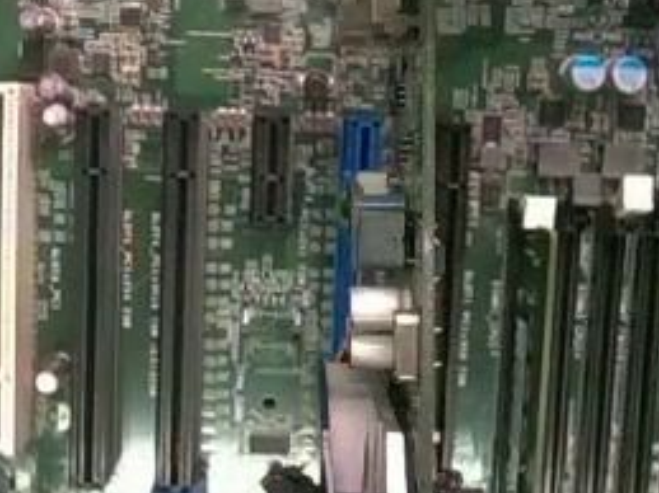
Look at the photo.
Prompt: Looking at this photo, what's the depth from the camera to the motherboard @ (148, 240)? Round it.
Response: 24 centimeters

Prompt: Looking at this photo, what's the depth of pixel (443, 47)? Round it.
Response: 23 centimeters

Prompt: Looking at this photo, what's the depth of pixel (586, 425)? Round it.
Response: 24 centimeters

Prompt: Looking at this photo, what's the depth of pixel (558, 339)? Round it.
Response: 24 centimeters

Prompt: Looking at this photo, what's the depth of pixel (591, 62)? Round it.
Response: 22 centimeters

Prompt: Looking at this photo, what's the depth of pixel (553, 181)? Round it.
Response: 24 centimeters

